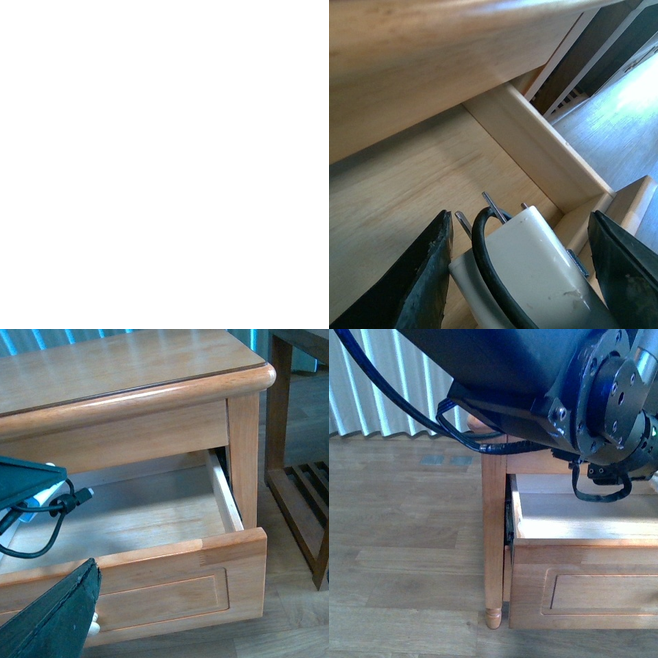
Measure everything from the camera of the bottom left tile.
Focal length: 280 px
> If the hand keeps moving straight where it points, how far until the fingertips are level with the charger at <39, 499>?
around 135 mm
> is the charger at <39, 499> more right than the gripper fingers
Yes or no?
no
